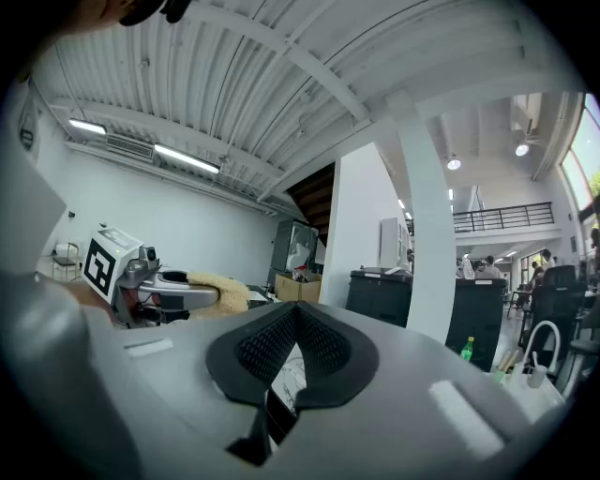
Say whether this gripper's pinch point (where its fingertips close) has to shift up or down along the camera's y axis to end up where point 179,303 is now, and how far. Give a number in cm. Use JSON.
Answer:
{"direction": "down", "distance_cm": 3.1}

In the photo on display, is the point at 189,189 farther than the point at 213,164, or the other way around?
the point at 189,189

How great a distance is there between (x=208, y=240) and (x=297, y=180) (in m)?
2.44

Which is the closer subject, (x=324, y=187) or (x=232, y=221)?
(x=324, y=187)

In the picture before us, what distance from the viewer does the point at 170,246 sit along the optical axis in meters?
2.48

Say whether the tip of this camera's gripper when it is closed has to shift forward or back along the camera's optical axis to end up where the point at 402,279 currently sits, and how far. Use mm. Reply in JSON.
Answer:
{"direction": "forward", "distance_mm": 771}

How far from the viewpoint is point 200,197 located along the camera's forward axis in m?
2.93

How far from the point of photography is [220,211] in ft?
10.49

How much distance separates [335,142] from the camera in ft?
4.58

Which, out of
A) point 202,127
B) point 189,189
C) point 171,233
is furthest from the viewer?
point 189,189

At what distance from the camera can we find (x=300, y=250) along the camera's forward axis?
2213mm

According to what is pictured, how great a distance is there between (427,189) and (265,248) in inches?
142.05

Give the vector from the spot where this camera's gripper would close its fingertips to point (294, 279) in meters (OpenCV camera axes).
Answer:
(-0.044, 0.495, 1.585)

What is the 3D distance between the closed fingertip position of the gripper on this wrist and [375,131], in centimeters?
165.8

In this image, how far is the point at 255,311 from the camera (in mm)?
86

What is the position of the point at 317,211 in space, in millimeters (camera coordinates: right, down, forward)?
(363, -474, 2770)

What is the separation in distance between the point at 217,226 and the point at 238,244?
68.2 cm

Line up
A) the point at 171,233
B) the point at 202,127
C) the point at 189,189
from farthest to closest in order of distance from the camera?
the point at 189,189 > the point at 171,233 > the point at 202,127

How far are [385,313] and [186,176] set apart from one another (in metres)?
4.17

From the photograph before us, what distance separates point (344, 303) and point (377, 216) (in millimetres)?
1450

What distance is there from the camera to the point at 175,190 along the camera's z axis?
8.519 feet

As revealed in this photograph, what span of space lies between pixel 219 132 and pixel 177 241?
244.0cm

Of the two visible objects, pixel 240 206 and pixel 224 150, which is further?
pixel 240 206

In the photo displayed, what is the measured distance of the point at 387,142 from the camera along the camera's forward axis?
3.12 m

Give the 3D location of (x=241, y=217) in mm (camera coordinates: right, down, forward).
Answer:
(-1485, -446, 3487)

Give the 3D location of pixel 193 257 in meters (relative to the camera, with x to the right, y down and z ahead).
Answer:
(-2.384, 0.501, 2.754)

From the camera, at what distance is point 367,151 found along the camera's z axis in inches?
85.18
